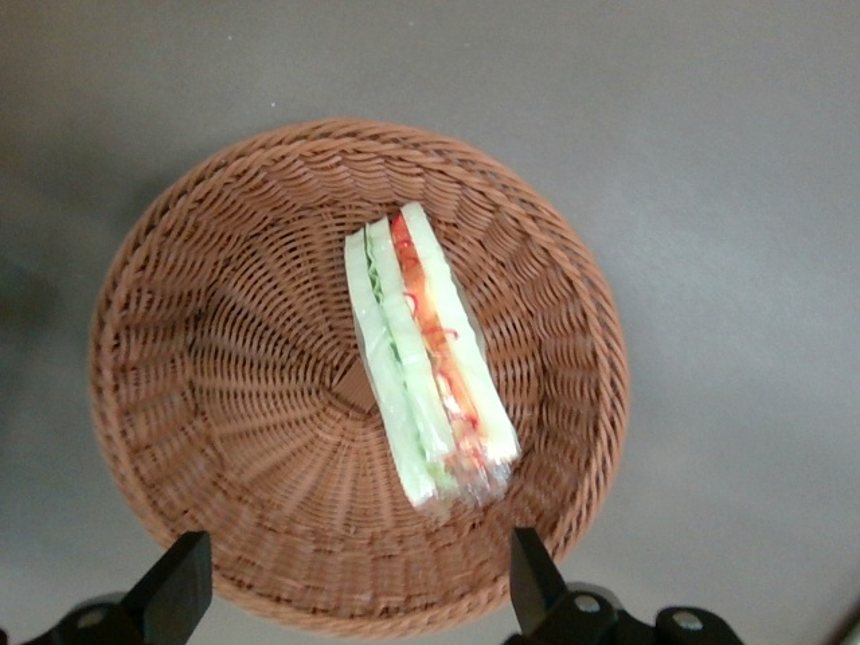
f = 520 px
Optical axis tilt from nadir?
around 11°
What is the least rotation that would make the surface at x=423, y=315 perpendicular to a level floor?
around 52°
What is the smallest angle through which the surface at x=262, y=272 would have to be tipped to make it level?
around 8°
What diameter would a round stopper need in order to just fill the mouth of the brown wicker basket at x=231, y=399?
around 272 millimeters
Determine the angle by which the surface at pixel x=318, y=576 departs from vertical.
around 35°
